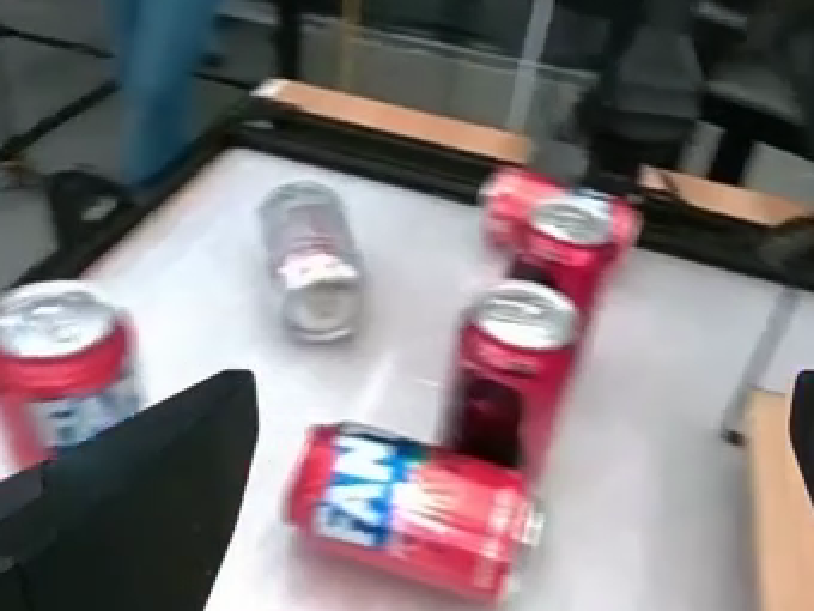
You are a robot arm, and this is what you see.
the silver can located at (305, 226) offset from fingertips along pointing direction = 0.422m.
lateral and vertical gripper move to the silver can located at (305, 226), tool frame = Left 0.111m; down 0.104m.
